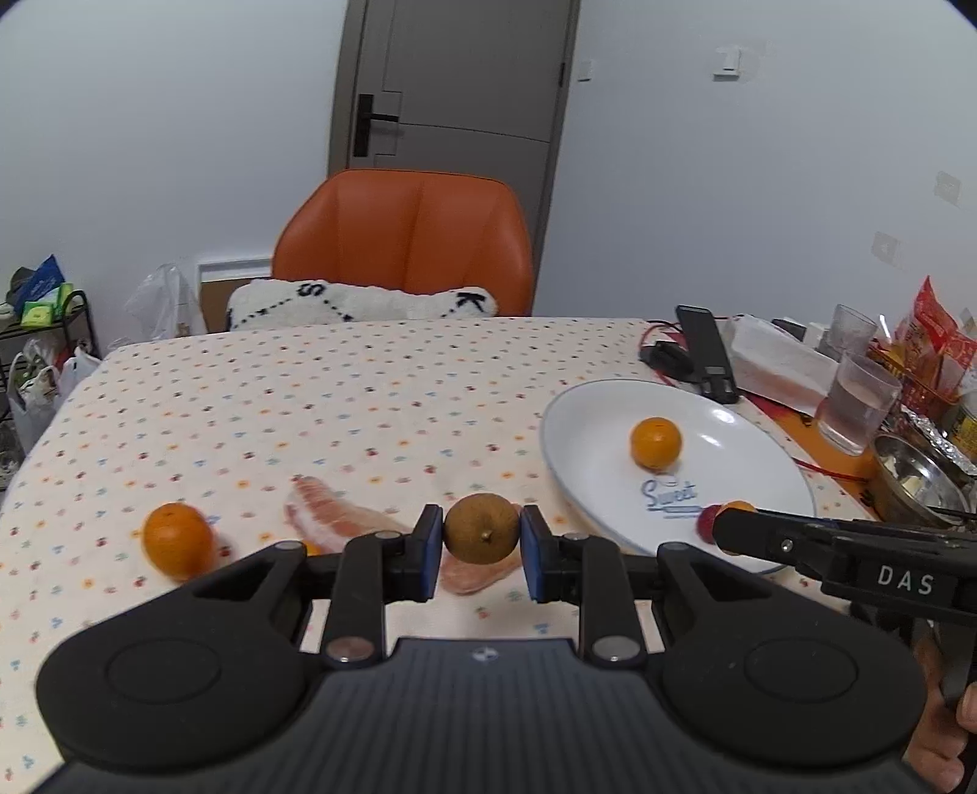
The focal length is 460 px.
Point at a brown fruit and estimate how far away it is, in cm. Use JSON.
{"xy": [483, 522], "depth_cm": 14.1}
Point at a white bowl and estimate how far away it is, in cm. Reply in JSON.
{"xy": [727, 458], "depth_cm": 32.9}
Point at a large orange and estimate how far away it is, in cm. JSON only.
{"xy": [177, 539], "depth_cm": 17.9}
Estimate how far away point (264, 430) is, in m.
0.31
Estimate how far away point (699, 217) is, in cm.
103.7
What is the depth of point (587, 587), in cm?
8.2
